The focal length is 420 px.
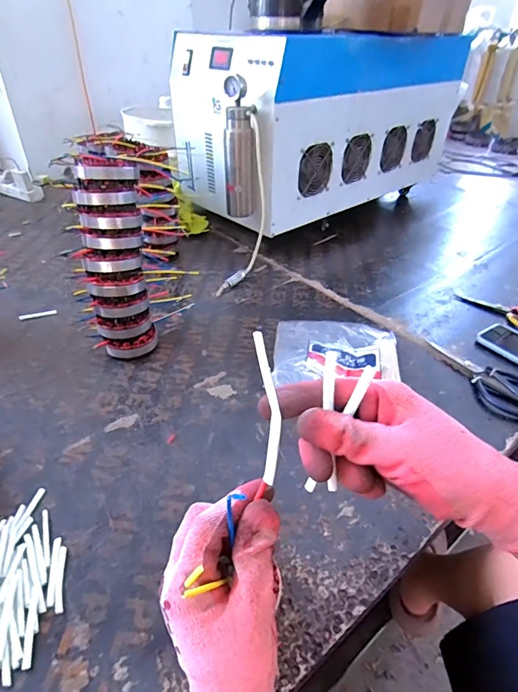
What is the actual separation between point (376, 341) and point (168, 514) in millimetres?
426

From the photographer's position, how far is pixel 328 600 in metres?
0.400

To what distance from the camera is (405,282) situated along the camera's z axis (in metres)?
0.917

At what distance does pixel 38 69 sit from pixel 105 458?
1.325 metres

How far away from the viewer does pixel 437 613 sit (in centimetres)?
71.9

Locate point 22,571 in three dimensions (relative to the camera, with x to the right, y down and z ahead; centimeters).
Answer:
(-22.7, 21.7, 40.2)

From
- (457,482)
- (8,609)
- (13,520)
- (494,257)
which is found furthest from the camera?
(494,257)

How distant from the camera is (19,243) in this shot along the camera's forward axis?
1019 millimetres

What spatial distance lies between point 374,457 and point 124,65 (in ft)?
5.374

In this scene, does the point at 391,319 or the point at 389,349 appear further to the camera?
the point at 391,319

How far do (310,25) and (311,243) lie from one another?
1.439ft

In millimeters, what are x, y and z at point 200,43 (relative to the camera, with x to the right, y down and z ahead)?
(-128, -658, 912)

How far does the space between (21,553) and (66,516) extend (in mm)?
53

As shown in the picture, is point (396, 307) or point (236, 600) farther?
point (396, 307)

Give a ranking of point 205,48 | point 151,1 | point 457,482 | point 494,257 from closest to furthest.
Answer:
1. point 457,482
2. point 205,48
3. point 494,257
4. point 151,1

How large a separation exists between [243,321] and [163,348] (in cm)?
15.6

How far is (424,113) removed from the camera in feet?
3.734

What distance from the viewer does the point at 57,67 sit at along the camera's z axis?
51.28 inches

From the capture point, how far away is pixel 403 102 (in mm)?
1071

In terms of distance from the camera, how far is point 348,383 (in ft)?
0.851

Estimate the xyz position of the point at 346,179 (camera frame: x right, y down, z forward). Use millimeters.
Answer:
(220, -417, 1051)

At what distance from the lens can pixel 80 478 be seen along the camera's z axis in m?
0.499

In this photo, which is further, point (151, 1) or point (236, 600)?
point (151, 1)
